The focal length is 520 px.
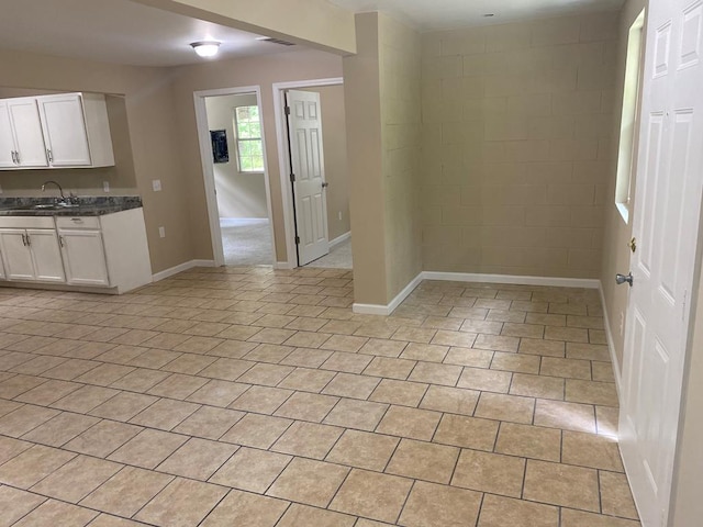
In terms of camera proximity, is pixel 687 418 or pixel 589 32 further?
pixel 589 32

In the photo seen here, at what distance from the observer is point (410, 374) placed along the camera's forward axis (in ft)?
11.0

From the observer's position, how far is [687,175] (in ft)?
5.07

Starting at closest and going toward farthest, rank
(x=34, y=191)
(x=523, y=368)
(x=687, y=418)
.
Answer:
(x=687, y=418)
(x=523, y=368)
(x=34, y=191)

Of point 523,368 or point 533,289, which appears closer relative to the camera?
point 523,368

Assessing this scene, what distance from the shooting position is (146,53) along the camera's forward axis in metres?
4.95

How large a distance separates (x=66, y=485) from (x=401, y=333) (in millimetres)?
2426

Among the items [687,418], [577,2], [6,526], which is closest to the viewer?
[687,418]

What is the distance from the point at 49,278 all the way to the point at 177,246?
1.40 metres

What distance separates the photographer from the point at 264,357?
3740 millimetres

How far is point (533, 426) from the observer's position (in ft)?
8.91

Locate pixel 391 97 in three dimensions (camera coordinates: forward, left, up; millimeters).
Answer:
(4305, -332, 1377)

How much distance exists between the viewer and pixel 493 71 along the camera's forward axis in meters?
4.79

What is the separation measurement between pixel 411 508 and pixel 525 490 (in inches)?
20.0

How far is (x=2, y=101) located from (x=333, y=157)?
388 cm

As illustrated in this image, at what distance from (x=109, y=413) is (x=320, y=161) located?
4331 millimetres

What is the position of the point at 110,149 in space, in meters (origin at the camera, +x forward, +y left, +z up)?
(5.70, 2.64, 1.25)

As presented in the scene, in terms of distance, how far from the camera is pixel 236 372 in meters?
3.52

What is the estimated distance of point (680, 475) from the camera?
1.52m

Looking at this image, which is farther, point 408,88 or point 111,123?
point 111,123

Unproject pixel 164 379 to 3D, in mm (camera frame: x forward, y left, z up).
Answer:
(3492, 1257, -778)

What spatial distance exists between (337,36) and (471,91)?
171cm

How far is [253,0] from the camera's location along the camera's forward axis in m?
2.70
